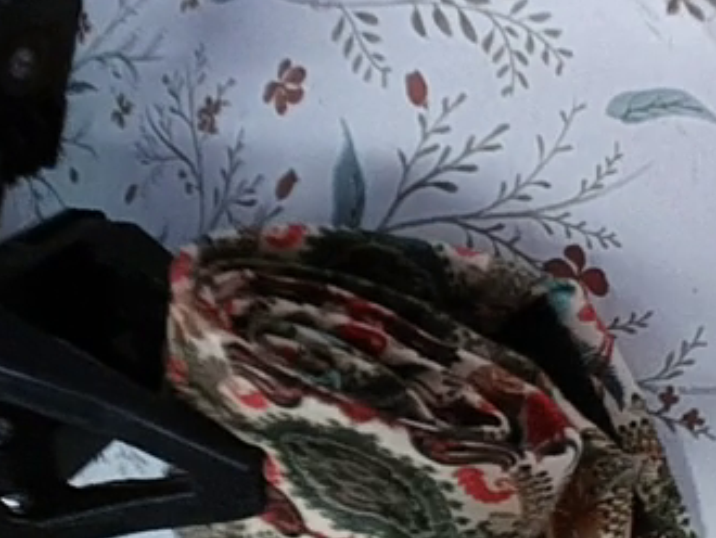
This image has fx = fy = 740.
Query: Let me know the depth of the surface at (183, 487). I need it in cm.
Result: 15.1
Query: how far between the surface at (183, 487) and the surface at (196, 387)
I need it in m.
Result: 0.025
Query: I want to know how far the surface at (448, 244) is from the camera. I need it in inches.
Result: 6.7
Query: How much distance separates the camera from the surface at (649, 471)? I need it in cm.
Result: 12.6
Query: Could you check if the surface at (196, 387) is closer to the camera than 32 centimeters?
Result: yes
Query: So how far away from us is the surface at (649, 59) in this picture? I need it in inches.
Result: 5.5
